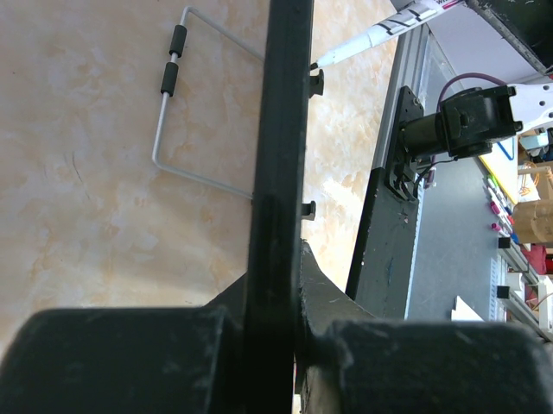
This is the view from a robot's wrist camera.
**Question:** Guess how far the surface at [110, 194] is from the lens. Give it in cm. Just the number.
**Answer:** 23.9

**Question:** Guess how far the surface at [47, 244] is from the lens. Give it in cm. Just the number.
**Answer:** 21.0

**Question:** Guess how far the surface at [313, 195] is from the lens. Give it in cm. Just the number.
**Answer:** 38.9

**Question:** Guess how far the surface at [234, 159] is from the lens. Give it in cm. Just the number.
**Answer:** 31.7

